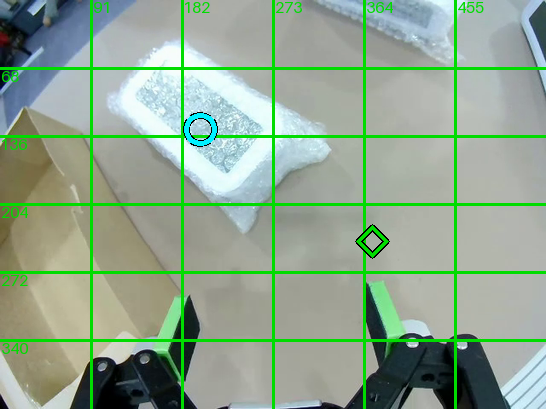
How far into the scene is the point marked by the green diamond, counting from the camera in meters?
0.239
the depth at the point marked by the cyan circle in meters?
0.211
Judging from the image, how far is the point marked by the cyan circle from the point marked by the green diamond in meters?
0.157
